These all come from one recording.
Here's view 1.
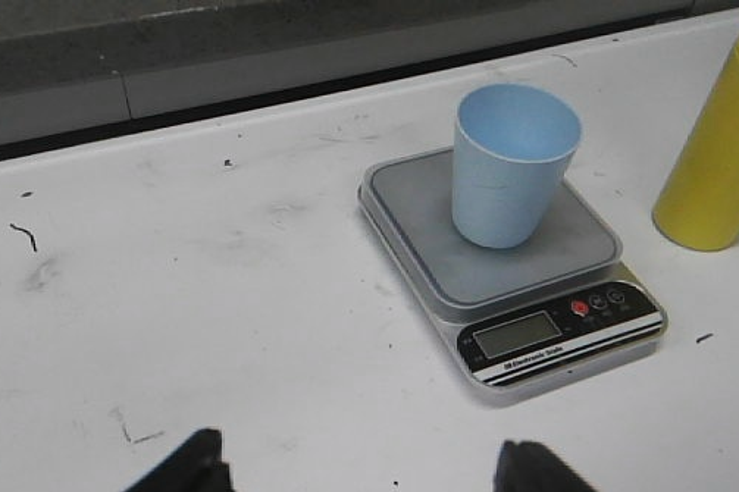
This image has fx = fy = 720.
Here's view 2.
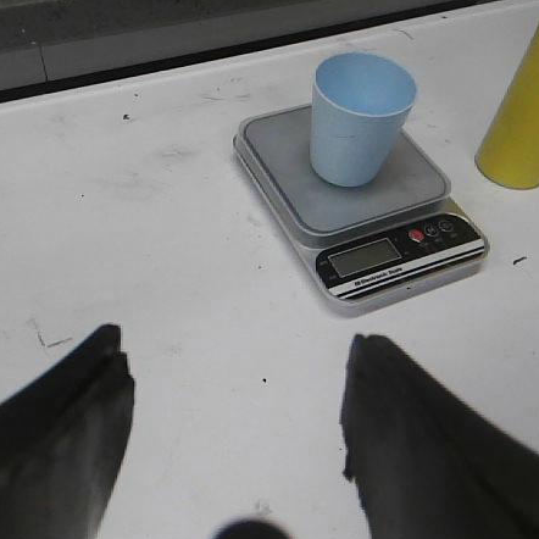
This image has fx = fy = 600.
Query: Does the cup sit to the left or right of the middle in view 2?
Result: Right
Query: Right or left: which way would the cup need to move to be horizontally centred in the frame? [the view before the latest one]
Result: Left
